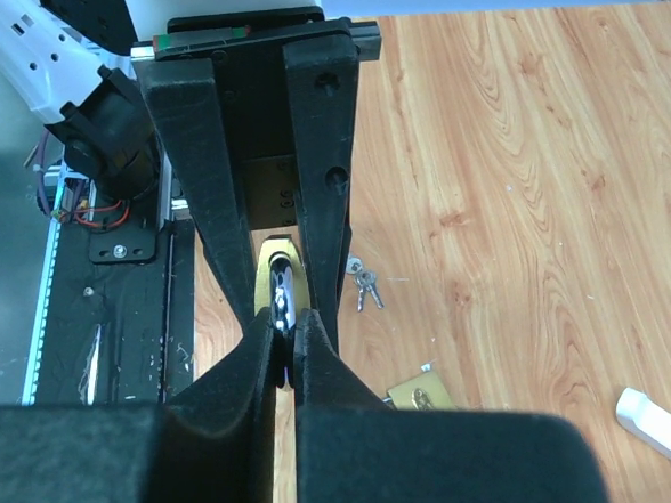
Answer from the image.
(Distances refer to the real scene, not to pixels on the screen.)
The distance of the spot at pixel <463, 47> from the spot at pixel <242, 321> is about 59.7cm.
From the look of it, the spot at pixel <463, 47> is 65.7cm from the camera.
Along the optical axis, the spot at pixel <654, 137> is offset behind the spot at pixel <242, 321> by 43.0cm.
